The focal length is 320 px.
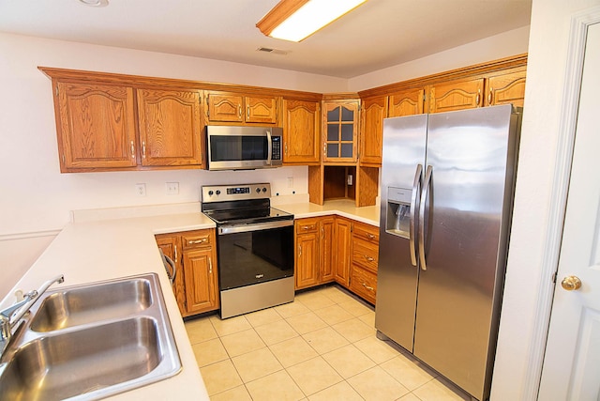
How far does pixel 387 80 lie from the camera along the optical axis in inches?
136

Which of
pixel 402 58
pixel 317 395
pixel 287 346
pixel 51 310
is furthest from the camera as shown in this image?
pixel 402 58

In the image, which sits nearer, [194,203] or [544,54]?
[544,54]

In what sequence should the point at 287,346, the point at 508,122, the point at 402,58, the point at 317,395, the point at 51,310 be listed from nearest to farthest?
the point at 51,310 < the point at 508,122 < the point at 317,395 < the point at 287,346 < the point at 402,58

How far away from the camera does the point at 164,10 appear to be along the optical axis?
6.74ft

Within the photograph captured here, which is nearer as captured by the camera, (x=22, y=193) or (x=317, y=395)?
(x=317, y=395)

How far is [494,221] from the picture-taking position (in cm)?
174

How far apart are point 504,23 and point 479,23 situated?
7.5 inches

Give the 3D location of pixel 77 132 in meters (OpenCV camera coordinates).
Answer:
(-1.71, -0.52, 2.48)

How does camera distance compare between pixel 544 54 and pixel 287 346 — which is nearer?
pixel 544 54

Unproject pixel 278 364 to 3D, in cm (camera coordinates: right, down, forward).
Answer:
(-15, 118, 231)

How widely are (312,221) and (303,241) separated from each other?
0.75 feet

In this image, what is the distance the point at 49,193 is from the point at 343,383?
2.75 meters

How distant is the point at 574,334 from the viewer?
1.51 metres

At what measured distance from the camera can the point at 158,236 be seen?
2568 mm

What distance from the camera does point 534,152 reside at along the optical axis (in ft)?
5.20

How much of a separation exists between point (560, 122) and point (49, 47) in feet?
11.3

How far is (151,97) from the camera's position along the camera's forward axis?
8.78 feet

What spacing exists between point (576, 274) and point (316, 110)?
8.51 feet

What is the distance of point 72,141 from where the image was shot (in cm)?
247

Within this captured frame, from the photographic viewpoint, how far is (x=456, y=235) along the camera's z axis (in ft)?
6.30

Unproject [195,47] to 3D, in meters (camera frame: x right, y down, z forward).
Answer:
(-0.90, -1.32, 2.79)

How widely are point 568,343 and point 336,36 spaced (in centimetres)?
240
